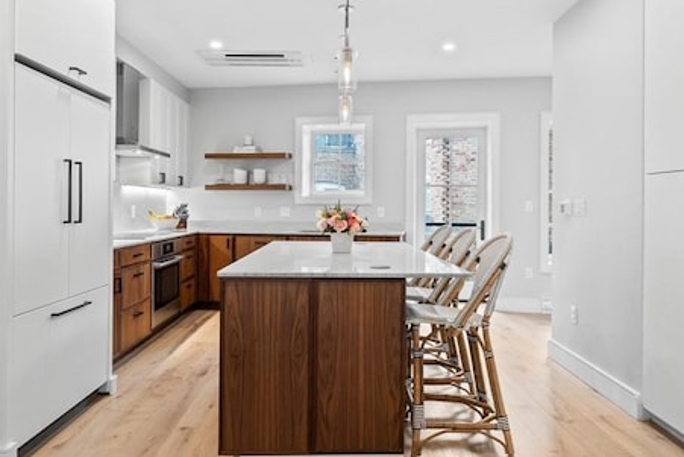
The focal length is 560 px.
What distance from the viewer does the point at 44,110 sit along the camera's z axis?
258 centimetres

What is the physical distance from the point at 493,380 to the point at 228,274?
130 cm

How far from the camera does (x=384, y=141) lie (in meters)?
6.33

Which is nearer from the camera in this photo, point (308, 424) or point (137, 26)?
point (308, 424)

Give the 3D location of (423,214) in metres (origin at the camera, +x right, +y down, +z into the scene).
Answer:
(0.93, -0.16, 6.35)

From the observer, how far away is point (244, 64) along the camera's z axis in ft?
17.8

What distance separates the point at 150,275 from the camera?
4544 mm

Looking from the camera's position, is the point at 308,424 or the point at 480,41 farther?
the point at 480,41

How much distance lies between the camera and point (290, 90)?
21.1ft

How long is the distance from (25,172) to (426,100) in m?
4.66

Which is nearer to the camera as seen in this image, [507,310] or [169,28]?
[169,28]

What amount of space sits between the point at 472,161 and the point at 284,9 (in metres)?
3.08

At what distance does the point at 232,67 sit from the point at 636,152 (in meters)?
3.88

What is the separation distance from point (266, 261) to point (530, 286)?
13.9ft

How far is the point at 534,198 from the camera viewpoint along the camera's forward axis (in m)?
6.11

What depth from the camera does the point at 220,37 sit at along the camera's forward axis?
4.66 m

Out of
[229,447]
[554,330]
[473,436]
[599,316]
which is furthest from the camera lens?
[554,330]

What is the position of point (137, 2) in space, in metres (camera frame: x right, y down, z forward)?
(-1.43, -1.58, 3.89)

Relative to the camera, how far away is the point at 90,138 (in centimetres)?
301

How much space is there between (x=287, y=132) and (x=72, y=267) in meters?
3.89

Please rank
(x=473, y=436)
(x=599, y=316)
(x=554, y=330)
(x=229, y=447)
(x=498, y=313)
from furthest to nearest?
1. (x=498, y=313)
2. (x=554, y=330)
3. (x=599, y=316)
4. (x=473, y=436)
5. (x=229, y=447)

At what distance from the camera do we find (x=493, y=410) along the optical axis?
105 inches

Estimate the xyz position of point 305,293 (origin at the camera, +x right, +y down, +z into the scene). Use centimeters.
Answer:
(-15, 26, 229)
